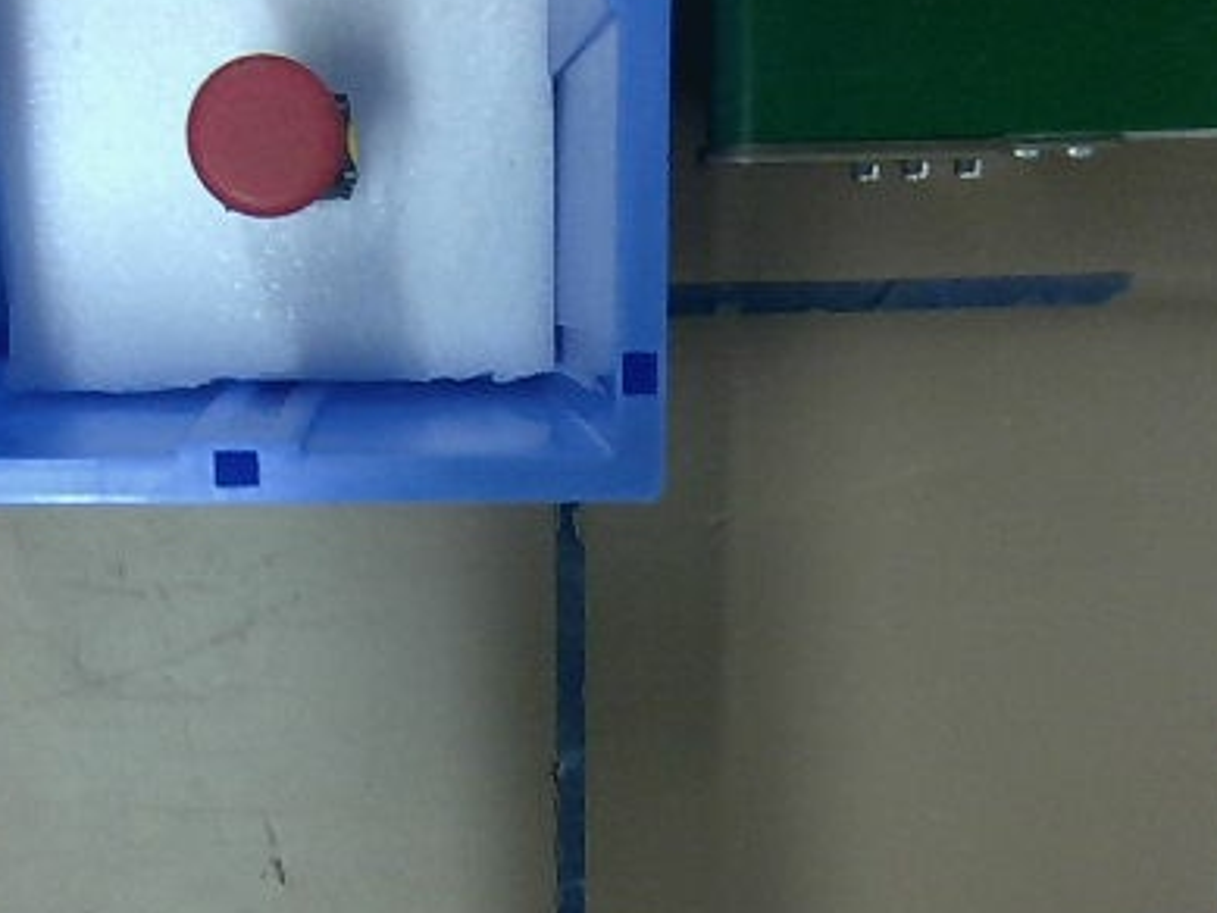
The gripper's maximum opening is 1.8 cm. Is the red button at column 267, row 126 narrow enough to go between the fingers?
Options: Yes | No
No
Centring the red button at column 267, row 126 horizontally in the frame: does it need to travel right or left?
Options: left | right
right
